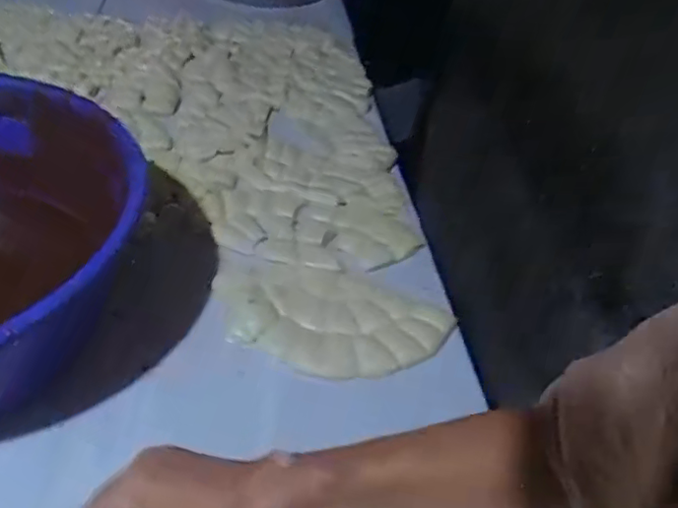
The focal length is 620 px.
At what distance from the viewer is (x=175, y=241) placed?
0.678 metres

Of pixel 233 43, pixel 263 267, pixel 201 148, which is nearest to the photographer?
pixel 263 267

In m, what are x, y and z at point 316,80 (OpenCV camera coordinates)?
(-0.038, -0.295, 1.047)

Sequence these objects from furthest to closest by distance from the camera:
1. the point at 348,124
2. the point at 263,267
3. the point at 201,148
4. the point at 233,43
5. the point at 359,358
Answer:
1. the point at 233,43
2. the point at 348,124
3. the point at 201,148
4. the point at 263,267
5. the point at 359,358

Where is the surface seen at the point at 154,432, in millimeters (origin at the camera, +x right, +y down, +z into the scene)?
(-193, 187, 634)

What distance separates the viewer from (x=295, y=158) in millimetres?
853

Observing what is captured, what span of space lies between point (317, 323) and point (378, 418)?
0.384ft

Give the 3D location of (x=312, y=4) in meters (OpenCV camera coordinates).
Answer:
(-0.059, -0.565, 1.397)

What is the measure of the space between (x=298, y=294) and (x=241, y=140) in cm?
30.7

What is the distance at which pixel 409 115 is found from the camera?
1.108 meters

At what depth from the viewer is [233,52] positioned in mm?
1096

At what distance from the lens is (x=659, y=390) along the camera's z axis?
0.331 m

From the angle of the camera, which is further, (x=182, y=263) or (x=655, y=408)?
(x=182, y=263)

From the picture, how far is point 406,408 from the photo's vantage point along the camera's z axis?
63.3 cm

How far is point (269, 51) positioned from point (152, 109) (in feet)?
0.988

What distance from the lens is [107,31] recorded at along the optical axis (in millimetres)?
1052

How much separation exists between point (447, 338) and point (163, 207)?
0.355m

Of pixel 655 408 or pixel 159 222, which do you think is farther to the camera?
pixel 159 222

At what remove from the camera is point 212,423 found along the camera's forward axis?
63.8cm

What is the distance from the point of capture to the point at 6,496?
23.48 inches

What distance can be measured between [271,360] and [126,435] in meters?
0.175

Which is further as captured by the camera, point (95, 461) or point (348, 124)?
point (348, 124)

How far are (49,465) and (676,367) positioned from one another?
57.0 centimetres
